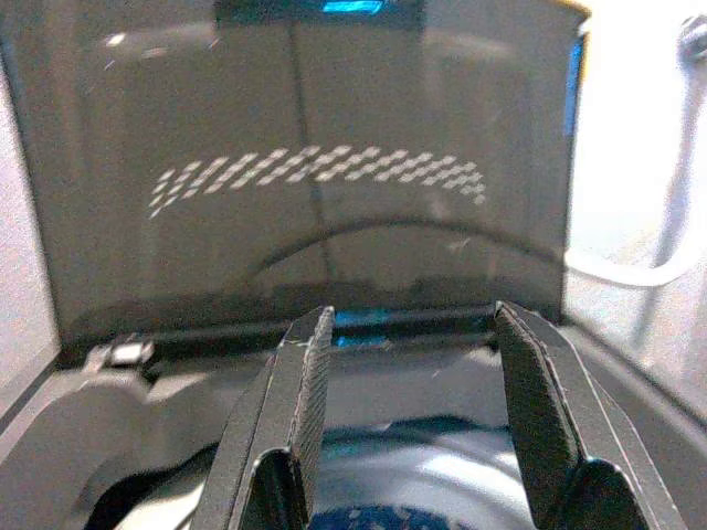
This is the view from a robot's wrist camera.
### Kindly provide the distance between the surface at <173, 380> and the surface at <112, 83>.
about 9.2 in

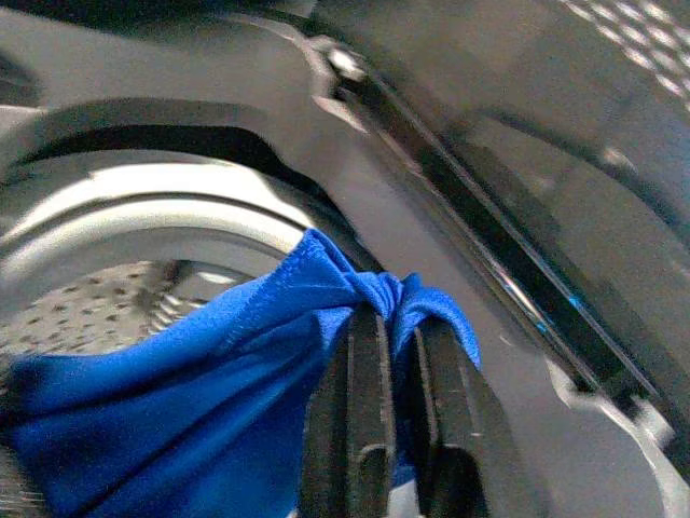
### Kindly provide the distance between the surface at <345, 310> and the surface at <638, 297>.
about 10.3 in

